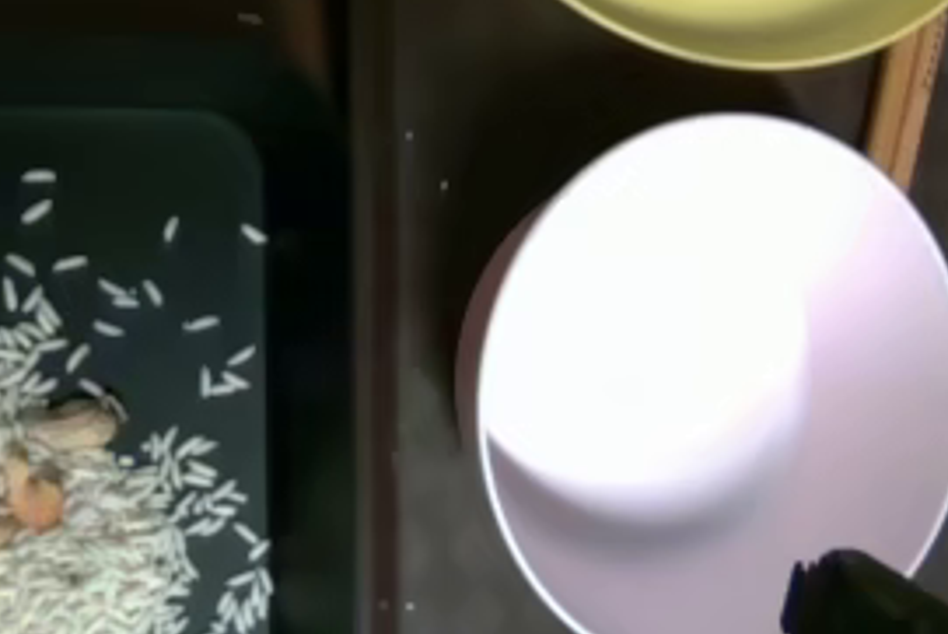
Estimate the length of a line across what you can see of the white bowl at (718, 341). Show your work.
Actual span ≈ 12.2 cm
Opposite edges: (512, 545), (928, 238)
Span in pixels = √((928 − 512)² + (545 − 238)²) = 517 px
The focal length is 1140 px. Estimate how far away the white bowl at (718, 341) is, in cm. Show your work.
Depth = focal length × actual span / span in pixels = 1140 × 12.2 / 517 = 26.9 cm
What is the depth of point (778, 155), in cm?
26.2
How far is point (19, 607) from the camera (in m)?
0.24
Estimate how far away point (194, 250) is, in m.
0.25
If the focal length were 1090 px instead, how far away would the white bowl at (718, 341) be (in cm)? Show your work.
Depth = focal length × actual span / span in pixels = 1090 × 12.2 / 517 = 25.7 cm
